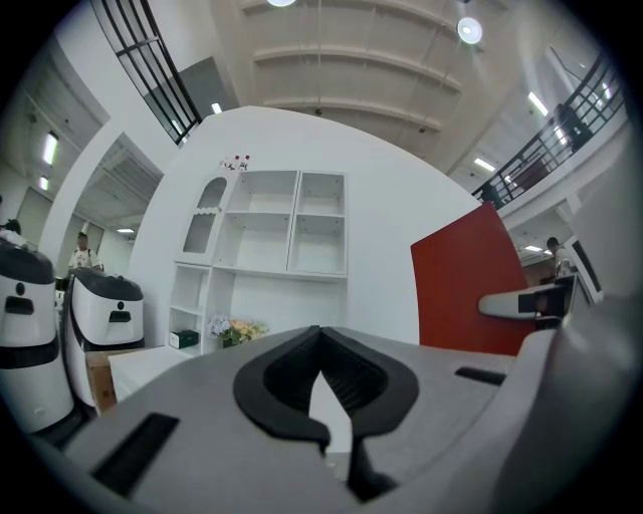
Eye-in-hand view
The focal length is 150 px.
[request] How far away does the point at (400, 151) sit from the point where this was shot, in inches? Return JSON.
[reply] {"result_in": 56.3}
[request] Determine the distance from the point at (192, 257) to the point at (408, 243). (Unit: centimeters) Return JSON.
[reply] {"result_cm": 142.1}
